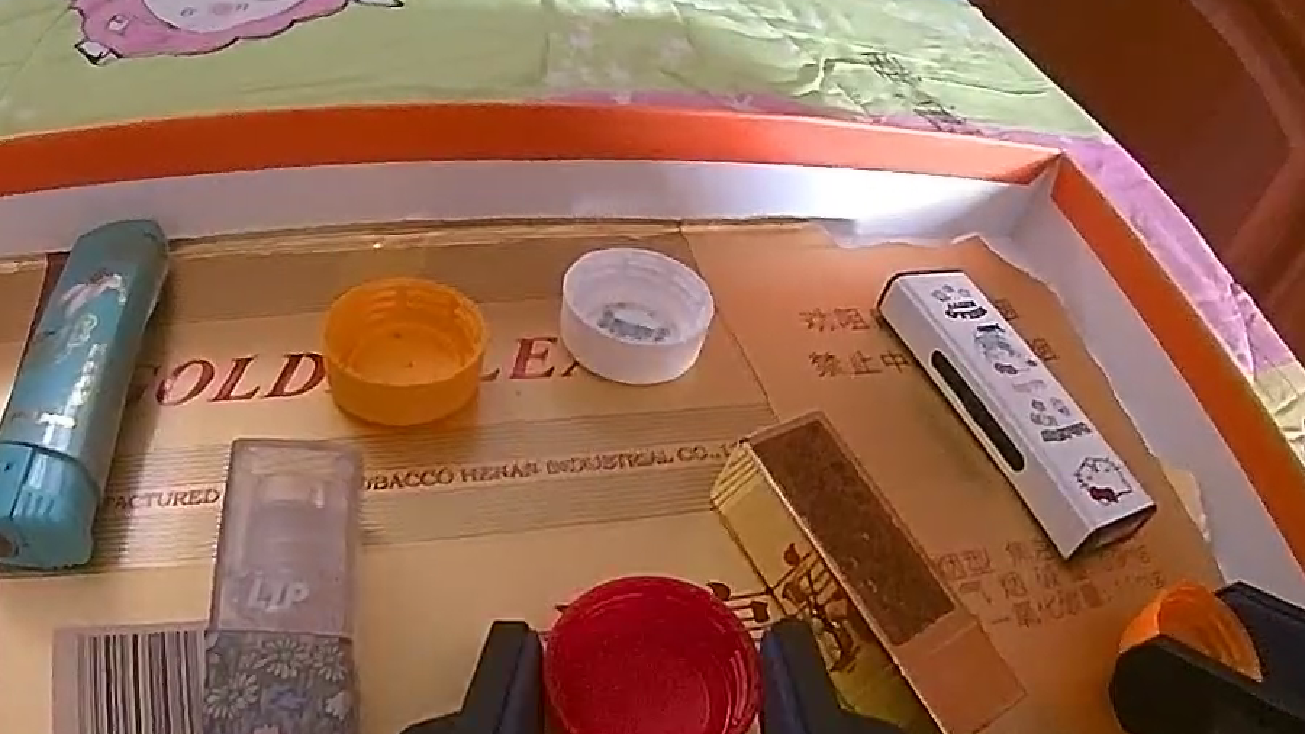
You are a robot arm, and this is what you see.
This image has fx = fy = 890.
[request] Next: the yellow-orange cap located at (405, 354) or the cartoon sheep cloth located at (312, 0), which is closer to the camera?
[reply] yellow-orange cap
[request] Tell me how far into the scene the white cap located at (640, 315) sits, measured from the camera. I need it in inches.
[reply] 6.9
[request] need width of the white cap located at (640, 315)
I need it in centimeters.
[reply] 3.0
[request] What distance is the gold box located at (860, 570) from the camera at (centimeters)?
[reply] 13.1
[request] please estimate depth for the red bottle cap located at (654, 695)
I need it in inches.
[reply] 4.9
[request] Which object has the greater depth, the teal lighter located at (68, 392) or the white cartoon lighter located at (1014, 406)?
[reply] white cartoon lighter
